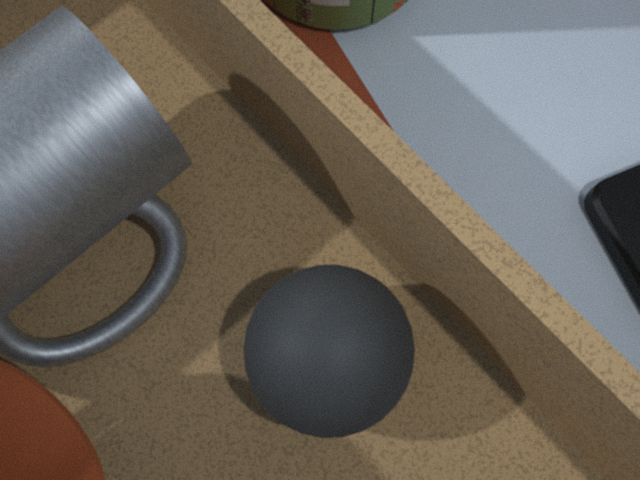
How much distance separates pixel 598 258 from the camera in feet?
0.834

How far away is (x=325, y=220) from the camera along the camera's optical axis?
0.837 feet

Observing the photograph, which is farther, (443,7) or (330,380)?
(443,7)

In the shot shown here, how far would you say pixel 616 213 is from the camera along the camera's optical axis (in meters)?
0.247

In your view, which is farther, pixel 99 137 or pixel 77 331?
pixel 77 331

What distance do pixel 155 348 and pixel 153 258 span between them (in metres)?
0.035

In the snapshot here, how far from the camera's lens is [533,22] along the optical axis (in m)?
0.283

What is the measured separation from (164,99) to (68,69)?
0.280ft

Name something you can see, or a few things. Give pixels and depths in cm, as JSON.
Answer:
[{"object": "mug", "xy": [78, 179], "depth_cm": 19.0}]

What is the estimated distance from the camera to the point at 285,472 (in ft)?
0.756

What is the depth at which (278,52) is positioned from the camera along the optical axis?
7.64 inches

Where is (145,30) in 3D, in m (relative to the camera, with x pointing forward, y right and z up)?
(0.279, -0.076, 0.091)

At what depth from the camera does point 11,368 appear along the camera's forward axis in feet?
0.651

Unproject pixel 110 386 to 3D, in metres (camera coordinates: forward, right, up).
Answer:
(0.239, -0.078, -0.055)

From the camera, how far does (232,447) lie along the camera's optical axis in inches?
9.17

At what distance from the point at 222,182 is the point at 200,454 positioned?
10.5 centimetres

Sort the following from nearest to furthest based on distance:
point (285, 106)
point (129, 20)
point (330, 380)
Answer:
point (330, 380), point (285, 106), point (129, 20)

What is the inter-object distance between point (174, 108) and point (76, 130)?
0.285 ft
